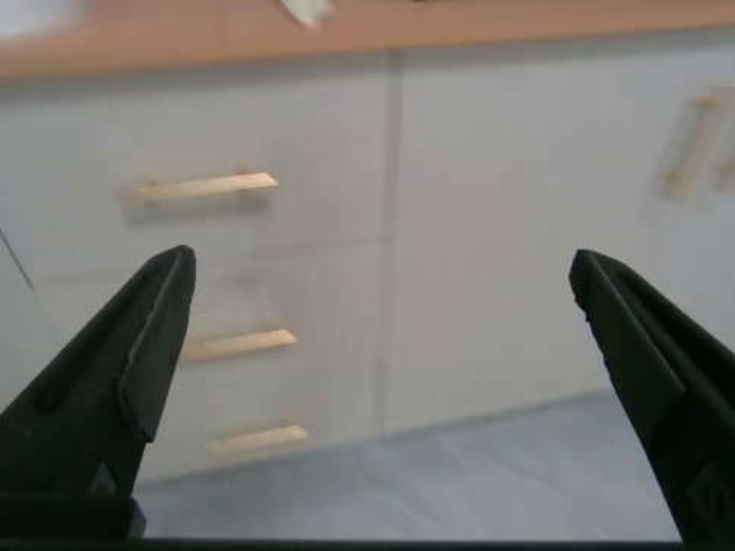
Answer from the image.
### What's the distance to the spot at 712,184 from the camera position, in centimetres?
71.2cm

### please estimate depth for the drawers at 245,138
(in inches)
19.8in

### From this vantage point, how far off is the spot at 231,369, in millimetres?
719mm

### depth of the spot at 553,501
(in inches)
38.5in

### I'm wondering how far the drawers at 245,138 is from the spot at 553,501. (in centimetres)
88.9cm

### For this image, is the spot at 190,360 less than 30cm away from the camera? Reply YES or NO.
NO

